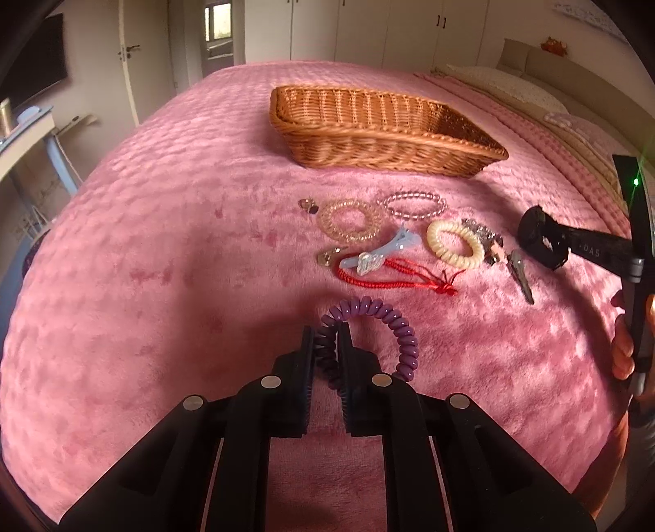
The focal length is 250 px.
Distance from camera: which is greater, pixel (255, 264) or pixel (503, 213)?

pixel (503, 213)

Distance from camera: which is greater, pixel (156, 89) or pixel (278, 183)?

pixel (156, 89)

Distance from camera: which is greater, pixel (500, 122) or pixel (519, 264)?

pixel (500, 122)

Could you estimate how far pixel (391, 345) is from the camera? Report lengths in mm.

139 mm

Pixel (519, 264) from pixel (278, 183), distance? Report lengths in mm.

242 mm

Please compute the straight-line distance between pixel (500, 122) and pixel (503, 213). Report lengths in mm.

755 mm

